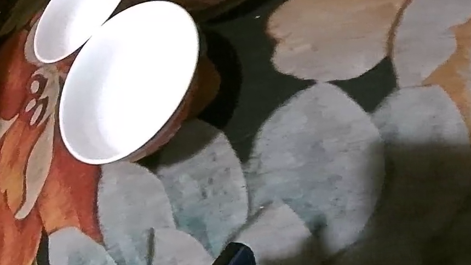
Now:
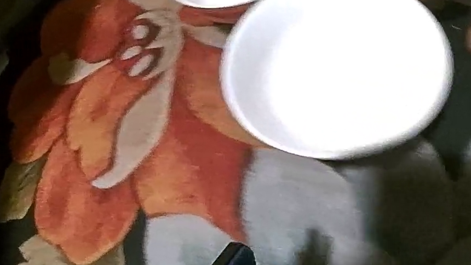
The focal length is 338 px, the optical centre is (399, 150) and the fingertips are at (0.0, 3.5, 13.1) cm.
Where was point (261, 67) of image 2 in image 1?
[86, 104]
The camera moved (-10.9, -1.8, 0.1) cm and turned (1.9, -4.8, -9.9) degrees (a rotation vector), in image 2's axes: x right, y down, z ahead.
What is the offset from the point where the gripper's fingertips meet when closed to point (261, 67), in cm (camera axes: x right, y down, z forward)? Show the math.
Same point in image 1: (86, 104)
Lens distortion: too large to triangulate
Estimated depth ~ 16.5 cm
Right of the camera ~ -7.3 cm
Down from the camera ~ -4.5 cm
Offset = (right, down, depth) - fingertips = (-7.3, -4.5, 16.5) - (0.0, 3.5, 13.1) = (-7.3, -8.0, 3.4) cm
Would closing now pinch that exact spot? no
